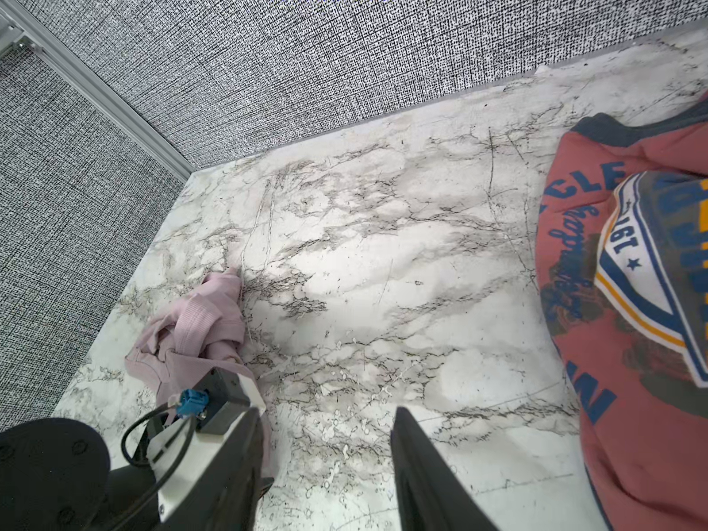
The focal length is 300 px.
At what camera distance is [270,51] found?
0.464 m

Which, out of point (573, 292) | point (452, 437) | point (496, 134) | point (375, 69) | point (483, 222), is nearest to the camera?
point (573, 292)

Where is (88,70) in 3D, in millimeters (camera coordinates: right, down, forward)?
(-565, -388, 571)

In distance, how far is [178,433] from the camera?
20.7 centimetres

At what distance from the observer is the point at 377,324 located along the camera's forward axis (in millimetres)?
321

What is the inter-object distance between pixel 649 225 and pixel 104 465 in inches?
13.15

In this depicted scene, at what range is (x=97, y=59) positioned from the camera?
55.1cm

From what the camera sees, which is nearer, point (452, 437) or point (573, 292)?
point (573, 292)

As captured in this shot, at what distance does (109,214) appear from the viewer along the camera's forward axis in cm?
63.8

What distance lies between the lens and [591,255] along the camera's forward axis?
225mm

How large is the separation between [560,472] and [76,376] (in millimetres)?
759

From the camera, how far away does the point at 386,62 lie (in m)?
0.442

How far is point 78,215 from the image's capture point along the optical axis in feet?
1.940

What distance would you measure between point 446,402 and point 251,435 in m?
0.218

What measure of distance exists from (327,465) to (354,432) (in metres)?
0.037

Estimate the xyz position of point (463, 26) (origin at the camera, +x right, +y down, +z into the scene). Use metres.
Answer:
(0.141, -0.290, 0.388)

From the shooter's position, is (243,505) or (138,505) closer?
(243,505)

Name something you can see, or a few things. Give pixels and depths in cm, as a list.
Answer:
- cloth (195,321): 34.3 cm
- T-shirt (651,321): 18.7 cm
